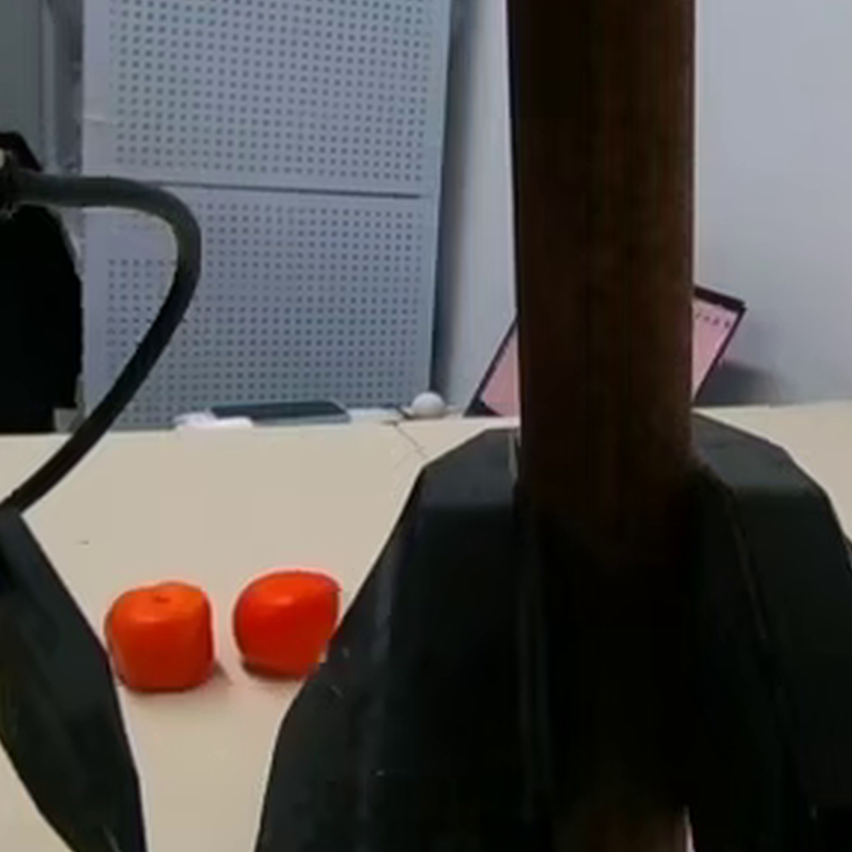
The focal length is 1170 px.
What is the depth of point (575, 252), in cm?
7.5
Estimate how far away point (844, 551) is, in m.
0.07
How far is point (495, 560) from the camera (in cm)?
7.1
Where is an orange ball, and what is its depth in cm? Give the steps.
Pixel: (161, 634)
Endpoints: (155, 587), (163, 690)
Apparent size = √((163 − 155)² + (690 − 587)²) = 103 px
Physical size ≈ 3.6 cm
Depth = focal length × physical size / apparent size = 1170 × 3.6 / 103 = 40.9 cm
